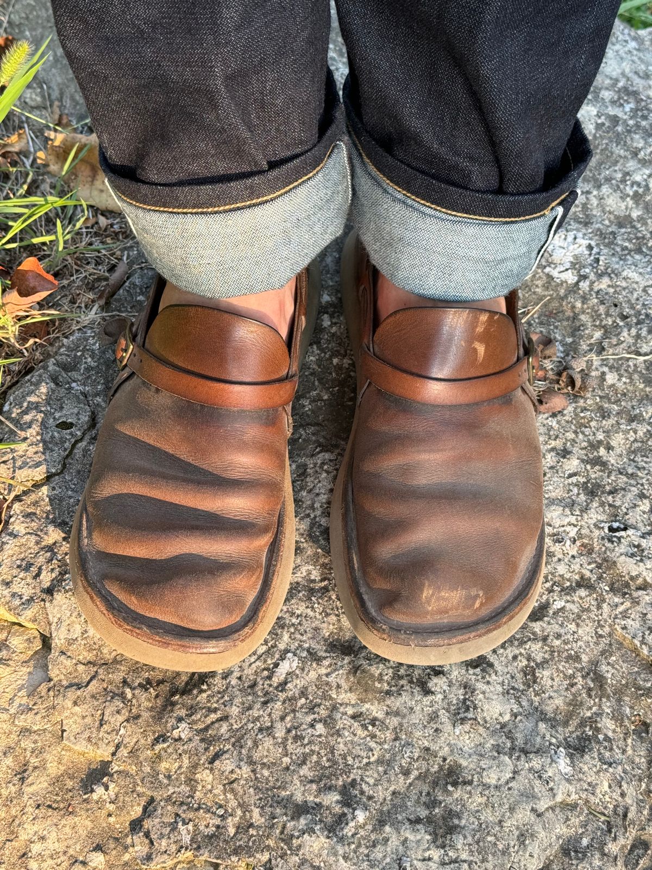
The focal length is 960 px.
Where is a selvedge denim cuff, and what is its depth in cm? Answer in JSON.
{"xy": [242, 221], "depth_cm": 45.5}
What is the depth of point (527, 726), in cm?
50.0
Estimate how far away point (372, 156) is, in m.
0.47
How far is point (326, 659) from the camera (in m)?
0.52
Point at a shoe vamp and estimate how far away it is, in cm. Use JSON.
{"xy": [182, 507], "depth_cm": 48.6}
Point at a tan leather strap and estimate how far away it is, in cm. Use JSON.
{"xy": [209, 385], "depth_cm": 48.6}
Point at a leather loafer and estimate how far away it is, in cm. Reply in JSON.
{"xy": [438, 478], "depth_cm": 49.9}
